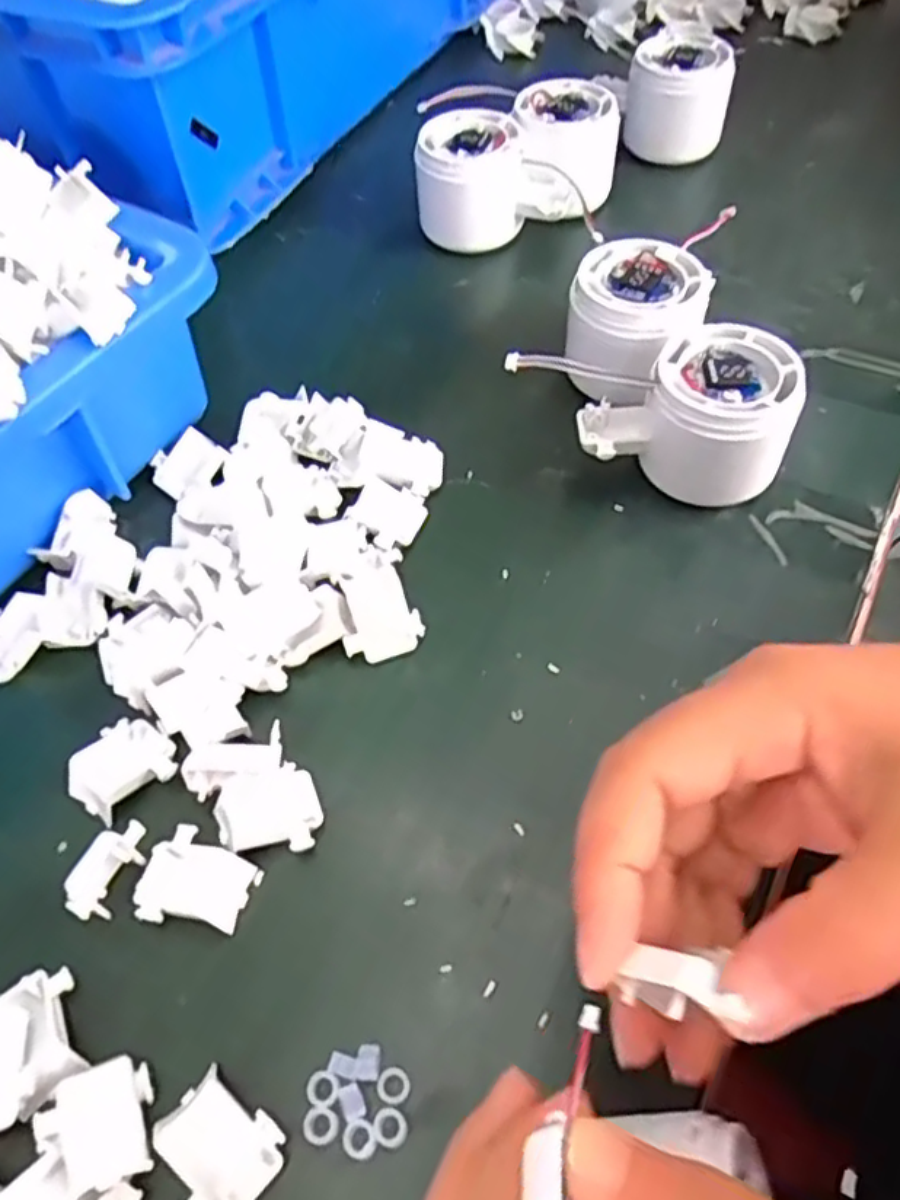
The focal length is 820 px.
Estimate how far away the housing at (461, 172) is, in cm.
44.6
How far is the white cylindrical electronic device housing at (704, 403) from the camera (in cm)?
33.7
